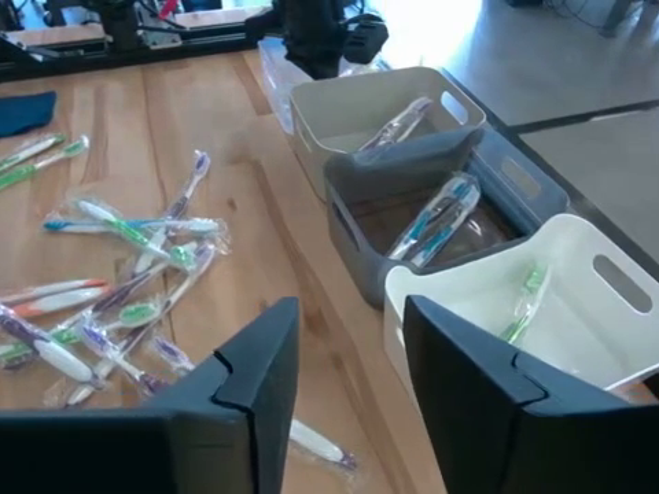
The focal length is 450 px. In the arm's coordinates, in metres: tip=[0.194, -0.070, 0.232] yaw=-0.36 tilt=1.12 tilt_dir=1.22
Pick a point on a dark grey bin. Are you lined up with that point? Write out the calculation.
Dark grey bin: at (354, 240)
Spot straight below the gripper: below the image
Gap right in the image ≈ 0.017 m
Gap up in the image ≈ 0.202 m
Image right, in the arm's axes = (cos(yaw), sin(yaw)) = (cos(-0.36), sin(-0.36)) = (0.936, -0.352)
Image up, in the arm's axes = (-sin(yaw), cos(yaw)) = (0.352, 0.936)
Move = gap right × image right + gap up × image up = 0.017 × (0.936, -0.352) + 0.202 × (0.352, 0.936) = (0.087, 0.183) m
Target = tip + move = (0.194, -0.070) + (0.087, 0.183) = (0.281, 0.113) m
Distance to move = √(0.087² + 0.183²) = 0.203 m
Lined up (within 0.02 m)? 0.203 ≥ 0.02, so no
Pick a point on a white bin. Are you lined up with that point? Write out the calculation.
White bin: at (630, 309)
Spot straight below the gripper: below the image
Gap right in the image ≈ 0.234 m
Gap up in the image ≈ 0.144 m
Image right, in the arm's axes = (cos(yaw), sin(yaw)) = (cos(-0.36), sin(-0.36)) = (0.936, -0.352)
Image up, in the arm's axes = (-sin(yaw), cos(yaw)) = (0.352, 0.936)
Move = gap right × image right + gap up × image up = 0.234 × (0.936, -0.352) + 0.144 × (0.352, 0.936) = (0.270, 0.052) m
Target = tip + move = (0.194, -0.070) + (0.270, 0.052) = (0.464, -0.018) m
Distance to move = √(0.270² + 0.052²) = 0.275 m
Lined up (within 0.02 m)? 0.275 ≥ 0.02, so no
